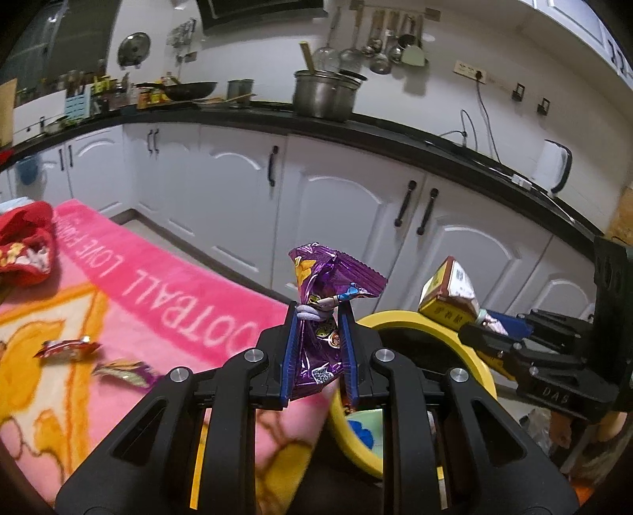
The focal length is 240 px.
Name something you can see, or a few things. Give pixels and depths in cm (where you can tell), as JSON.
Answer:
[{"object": "red cloth", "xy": [24, 246]}, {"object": "black counter", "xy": [396, 131]}, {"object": "pink blanket", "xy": [158, 301], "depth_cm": 24.9}, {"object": "packet", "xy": [447, 293], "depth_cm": 14.4}, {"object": "crumpled purple snack wrapper", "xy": [330, 285], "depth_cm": 11.1}, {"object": "yellow-rimmed trash bin", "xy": [400, 321], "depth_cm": 36.1}]

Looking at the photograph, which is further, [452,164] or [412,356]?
[452,164]

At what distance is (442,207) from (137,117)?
146.7 centimetres

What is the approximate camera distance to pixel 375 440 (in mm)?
333

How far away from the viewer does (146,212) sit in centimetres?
122.2

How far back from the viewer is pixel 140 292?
0.252 m

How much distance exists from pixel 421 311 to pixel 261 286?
94.9 cm

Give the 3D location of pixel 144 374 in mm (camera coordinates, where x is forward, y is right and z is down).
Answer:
(154, -152, 108)

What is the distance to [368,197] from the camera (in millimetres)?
613

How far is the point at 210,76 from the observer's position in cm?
120.7

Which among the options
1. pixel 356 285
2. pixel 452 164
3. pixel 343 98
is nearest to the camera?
pixel 356 285

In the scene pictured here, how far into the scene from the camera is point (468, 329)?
0.146 meters

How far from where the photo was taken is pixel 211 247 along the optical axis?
1027 mm

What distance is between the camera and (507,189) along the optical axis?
1.373 ft

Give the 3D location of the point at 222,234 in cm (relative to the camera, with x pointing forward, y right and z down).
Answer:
(94.8, -38.7, -7.2)

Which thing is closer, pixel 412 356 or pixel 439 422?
pixel 439 422

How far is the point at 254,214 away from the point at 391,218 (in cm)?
46.0

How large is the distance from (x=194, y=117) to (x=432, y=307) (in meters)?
0.967
